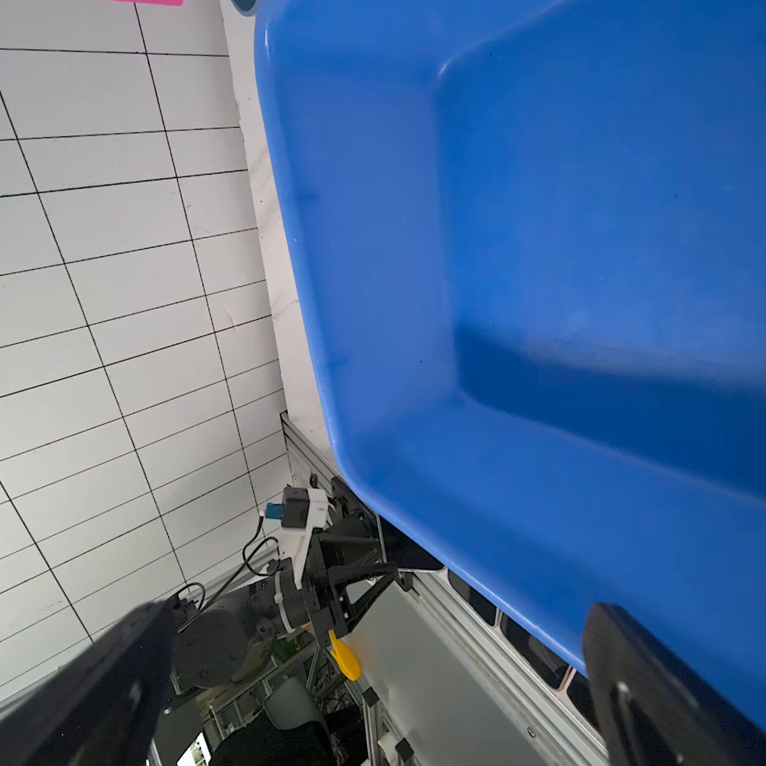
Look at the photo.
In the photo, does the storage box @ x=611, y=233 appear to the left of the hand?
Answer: nope
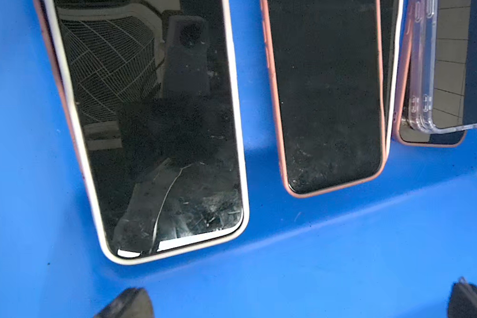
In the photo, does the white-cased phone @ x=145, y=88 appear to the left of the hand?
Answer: yep
